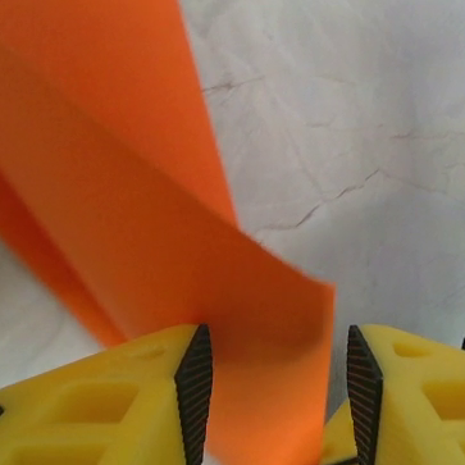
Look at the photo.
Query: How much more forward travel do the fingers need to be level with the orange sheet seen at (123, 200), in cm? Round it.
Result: 1 centimeter
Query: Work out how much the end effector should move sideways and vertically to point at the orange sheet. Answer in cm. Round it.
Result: 3 centimeters to the left, 3 centimeters up
